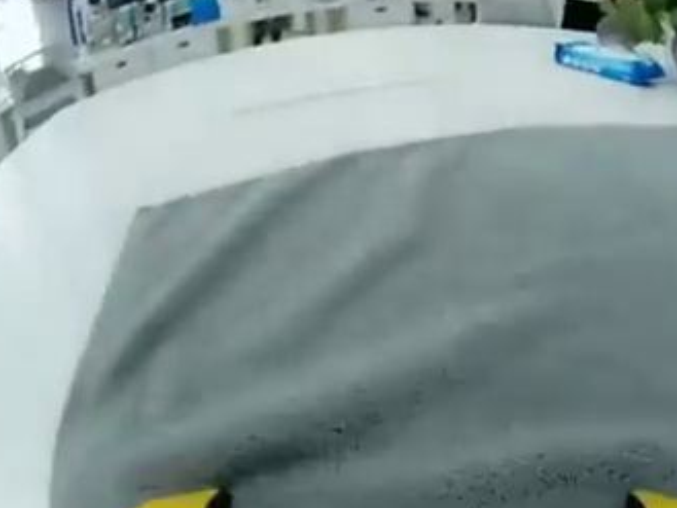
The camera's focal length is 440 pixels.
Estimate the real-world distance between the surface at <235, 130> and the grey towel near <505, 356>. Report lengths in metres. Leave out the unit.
0.367
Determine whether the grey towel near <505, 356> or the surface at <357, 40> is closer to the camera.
grey towel near <505, 356>
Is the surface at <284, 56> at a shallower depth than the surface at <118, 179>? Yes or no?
no
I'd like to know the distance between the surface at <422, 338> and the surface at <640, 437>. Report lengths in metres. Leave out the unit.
0.080
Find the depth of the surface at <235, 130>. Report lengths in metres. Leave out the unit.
0.422
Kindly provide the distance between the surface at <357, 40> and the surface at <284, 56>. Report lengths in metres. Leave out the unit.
0.164
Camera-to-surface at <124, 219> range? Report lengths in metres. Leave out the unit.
0.305
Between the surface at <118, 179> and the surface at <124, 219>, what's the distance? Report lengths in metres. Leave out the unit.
0.098
